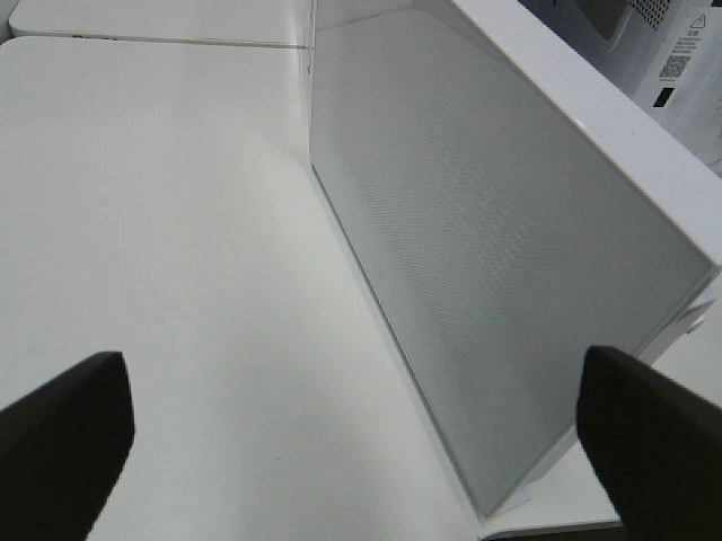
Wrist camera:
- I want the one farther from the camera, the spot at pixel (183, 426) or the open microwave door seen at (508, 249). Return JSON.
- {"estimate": "spot at pixel (183, 426)"}
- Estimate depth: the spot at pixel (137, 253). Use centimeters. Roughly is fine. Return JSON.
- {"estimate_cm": 46}
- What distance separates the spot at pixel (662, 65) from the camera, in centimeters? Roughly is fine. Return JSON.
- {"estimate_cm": 48}
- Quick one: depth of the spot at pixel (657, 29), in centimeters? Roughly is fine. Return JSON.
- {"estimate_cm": 45}
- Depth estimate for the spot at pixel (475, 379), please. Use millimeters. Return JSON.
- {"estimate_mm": 310}
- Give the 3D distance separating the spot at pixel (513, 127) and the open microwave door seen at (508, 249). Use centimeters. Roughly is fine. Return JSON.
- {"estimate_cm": 6}
